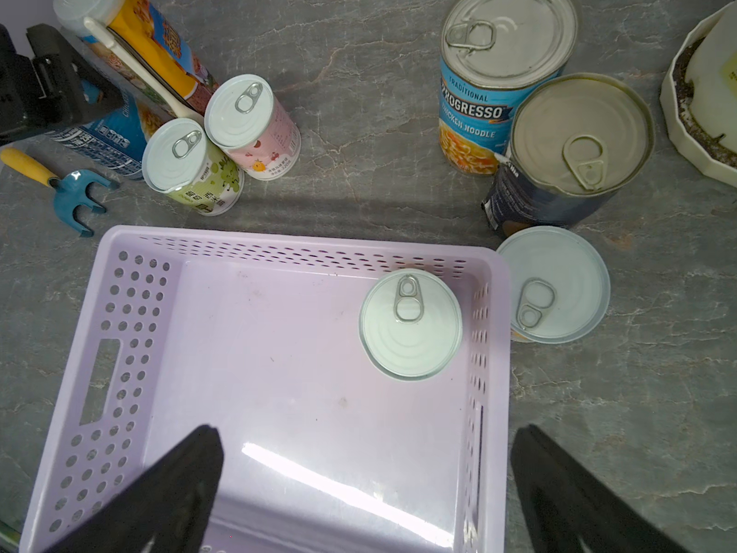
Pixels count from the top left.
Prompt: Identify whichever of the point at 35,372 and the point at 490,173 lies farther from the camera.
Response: Given the point at 35,372 and the point at 490,173, the farther one from the lens is the point at 35,372.

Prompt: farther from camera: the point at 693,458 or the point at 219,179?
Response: Of the point at 693,458 and the point at 219,179, the more remote from the camera is the point at 219,179.

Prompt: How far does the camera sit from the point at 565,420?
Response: From the lens, the point at 565,420 is about 24.9 cm away.

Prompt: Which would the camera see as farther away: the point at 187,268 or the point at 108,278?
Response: In this photo, of the point at 187,268 and the point at 108,278, the more distant one is the point at 187,268.

